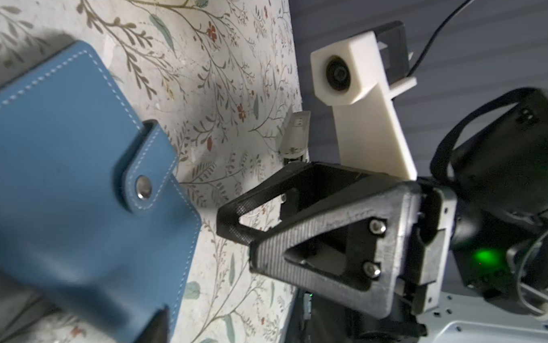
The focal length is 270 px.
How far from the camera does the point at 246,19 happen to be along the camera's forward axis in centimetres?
31.0

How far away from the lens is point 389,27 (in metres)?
0.152

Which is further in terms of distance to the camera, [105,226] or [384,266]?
[384,266]

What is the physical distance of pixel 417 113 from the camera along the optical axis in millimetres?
618

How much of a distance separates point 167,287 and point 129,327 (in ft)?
0.077

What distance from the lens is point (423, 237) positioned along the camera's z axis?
141 millimetres

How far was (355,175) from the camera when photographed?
15.8 cm

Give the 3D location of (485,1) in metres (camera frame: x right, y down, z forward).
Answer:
(0.381, -0.293, 0.558)

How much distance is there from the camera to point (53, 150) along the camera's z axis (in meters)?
0.076

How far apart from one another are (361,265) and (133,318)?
0.335 feet

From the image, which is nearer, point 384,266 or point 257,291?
point 384,266

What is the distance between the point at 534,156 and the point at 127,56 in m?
0.216

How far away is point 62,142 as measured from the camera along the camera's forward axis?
79 millimetres

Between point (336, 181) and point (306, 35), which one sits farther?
point (306, 35)

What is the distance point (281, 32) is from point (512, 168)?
1.335 feet

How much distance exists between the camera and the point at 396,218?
124 millimetres

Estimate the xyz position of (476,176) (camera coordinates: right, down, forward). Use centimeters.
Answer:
(12.0, 0.3, 18.3)

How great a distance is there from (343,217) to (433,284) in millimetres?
62

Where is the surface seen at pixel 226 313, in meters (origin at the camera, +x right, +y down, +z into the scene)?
(-0.037, 0.102, 0.207)

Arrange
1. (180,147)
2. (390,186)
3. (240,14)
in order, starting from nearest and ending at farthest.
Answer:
(390,186), (180,147), (240,14)

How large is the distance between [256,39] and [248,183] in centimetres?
17.9

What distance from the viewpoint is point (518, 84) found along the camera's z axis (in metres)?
0.575

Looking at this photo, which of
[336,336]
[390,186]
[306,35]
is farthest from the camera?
[306,35]
